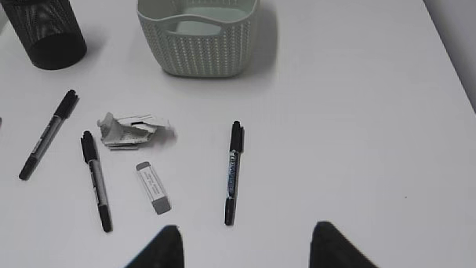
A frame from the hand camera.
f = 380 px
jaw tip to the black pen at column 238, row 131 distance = 33 cm
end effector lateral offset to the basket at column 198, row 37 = left by 5 cm
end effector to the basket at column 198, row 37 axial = 38 cm
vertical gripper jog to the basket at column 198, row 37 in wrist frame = up by 3 cm
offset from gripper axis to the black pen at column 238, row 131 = left by 1 cm, down by 7 cm
